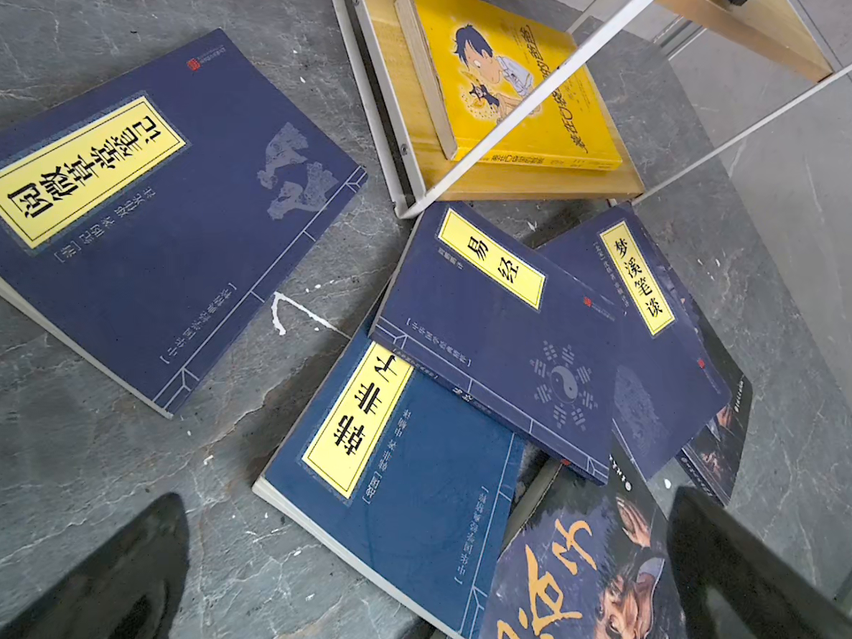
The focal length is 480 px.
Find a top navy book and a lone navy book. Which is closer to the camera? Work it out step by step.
Top navy book: pixel (496, 347), depth ≈ 32.3 cm
Lone navy book: pixel (161, 258), depth ≈ 23.8 cm
Compare the depths: 23.8 < 32.3
Closer: lone navy book
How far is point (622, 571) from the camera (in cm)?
30.9
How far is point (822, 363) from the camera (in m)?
0.675
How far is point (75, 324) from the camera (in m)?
0.206
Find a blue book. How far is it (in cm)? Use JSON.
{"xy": [415, 512], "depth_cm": 24.9}
